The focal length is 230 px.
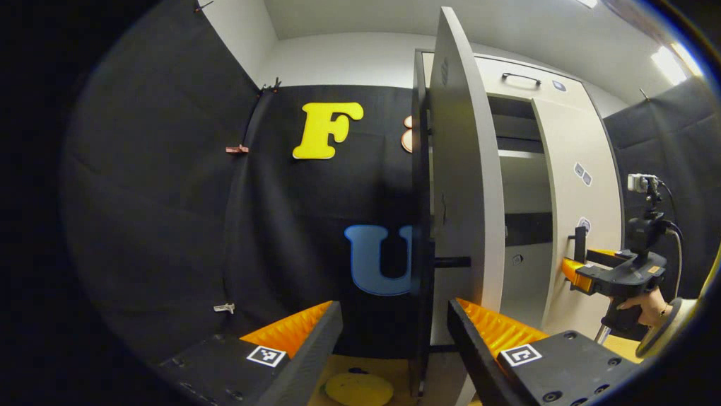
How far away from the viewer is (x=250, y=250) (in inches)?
33.16

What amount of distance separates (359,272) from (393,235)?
219 mm

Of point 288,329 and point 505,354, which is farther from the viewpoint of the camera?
point 288,329

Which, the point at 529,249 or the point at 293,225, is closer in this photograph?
the point at 529,249

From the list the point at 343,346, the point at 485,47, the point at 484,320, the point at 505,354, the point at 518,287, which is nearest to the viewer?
the point at 505,354

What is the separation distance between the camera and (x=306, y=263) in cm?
86.1

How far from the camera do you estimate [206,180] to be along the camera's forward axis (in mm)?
683

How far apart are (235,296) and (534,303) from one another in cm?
115.7

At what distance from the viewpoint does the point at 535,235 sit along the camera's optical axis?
594mm

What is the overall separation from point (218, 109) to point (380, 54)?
1209 millimetres

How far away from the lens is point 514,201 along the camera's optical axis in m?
0.630

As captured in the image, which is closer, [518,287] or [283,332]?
[283,332]

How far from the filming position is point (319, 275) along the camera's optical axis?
2.805 feet

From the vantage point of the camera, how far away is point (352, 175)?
0.935m

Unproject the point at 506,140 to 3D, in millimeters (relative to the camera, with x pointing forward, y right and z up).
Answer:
(645, 506, 251)

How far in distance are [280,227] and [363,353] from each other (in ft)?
2.300

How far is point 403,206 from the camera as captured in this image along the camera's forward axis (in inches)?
35.91

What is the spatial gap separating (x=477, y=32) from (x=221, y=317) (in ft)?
8.756

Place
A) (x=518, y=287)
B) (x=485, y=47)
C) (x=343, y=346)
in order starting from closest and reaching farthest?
1. (x=518, y=287)
2. (x=343, y=346)
3. (x=485, y=47)

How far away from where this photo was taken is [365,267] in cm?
86.6

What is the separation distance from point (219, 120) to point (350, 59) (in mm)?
1070

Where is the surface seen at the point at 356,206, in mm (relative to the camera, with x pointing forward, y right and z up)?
(909, -16, -18)

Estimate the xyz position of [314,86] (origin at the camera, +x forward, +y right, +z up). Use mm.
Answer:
(1058, -273, 703)
